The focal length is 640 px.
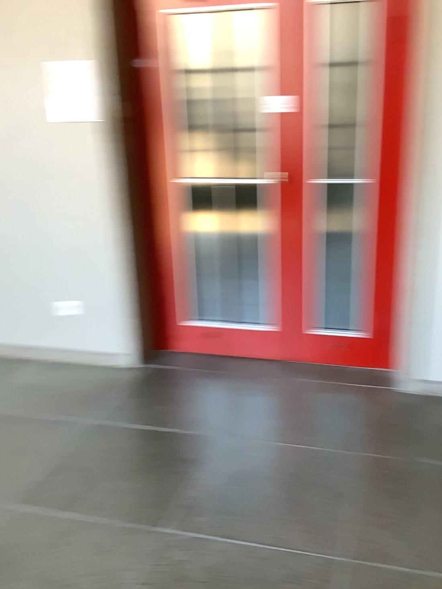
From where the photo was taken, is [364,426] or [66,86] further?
[66,86]

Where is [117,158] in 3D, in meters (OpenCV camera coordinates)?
(-0.59, -0.78, 3.69)

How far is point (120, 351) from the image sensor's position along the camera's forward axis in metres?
3.95

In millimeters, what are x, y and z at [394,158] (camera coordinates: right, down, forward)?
(839, -657, 3076)

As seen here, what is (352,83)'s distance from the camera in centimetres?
323

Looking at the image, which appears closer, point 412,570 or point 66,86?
point 412,570

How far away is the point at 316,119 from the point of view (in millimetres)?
3330

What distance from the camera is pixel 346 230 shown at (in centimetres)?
347

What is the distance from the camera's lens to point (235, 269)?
12.4 ft

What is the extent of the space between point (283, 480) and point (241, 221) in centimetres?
154

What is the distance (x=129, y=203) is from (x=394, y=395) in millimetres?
1815

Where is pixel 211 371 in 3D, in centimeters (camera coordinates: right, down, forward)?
(-6, 45, 371)

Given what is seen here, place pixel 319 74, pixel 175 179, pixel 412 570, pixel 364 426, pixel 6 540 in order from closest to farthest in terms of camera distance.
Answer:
pixel 412 570 < pixel 6 540 < pixel 364 426 < pixel 319 74 < pixel 175 179

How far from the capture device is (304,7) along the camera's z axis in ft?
10.4

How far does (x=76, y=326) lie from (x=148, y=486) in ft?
4.93

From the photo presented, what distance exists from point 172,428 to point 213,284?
41.6 inches

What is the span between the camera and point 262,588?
81.6 inches

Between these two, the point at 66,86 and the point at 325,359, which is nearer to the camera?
the point at 66,86

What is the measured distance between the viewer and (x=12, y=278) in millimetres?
3849

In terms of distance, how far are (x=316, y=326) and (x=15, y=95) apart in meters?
2.10

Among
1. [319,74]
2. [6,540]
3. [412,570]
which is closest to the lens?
[412,570]

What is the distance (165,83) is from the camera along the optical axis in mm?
3442

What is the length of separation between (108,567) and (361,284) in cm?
200
